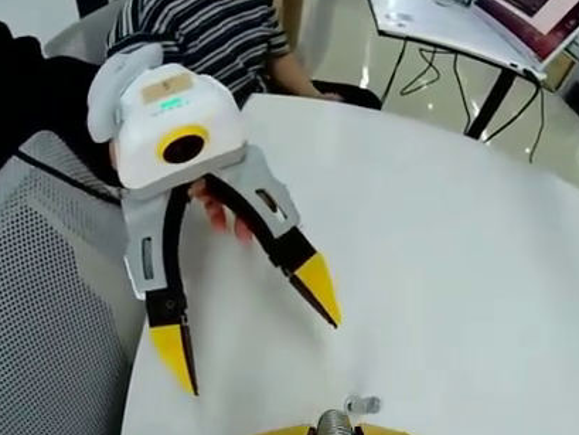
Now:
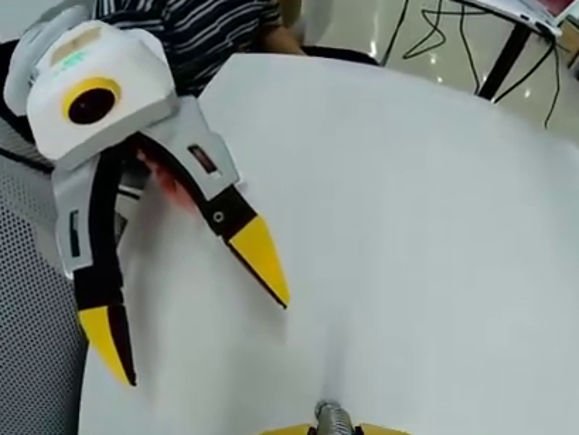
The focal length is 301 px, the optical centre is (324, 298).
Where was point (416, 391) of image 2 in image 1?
[426, 395]
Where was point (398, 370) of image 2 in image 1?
[411, 377]
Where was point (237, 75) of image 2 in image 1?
[265, 116]
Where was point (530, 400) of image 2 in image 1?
[518, 403]
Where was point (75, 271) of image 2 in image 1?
[148, 292]
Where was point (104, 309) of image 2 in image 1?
[176, 327]
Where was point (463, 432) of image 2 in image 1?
[464, 429]
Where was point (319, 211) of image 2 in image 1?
[345, 248]
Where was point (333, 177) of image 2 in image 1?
[356, 219]
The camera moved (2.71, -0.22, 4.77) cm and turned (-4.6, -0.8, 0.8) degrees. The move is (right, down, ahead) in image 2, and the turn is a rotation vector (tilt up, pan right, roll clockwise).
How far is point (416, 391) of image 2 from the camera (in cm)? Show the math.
Match in image 1: (426, 395)
Lens distortion: too large to triangulate
Depth ≈ 18.9 cm
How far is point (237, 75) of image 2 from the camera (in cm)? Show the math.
Match in image 1: (265, 116)
Lens distortion: too large to triangulate
Depth ≈ 27.7 cm
